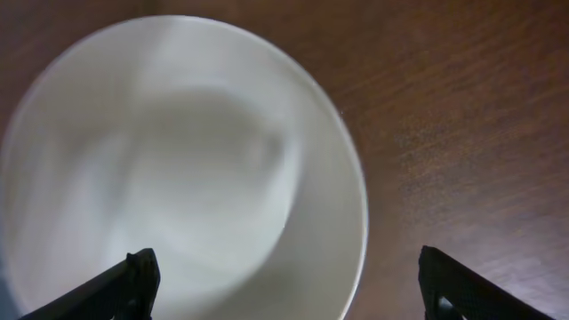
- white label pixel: Not in the image
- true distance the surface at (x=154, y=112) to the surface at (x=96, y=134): 0.038 m
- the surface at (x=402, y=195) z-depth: 0.175 m
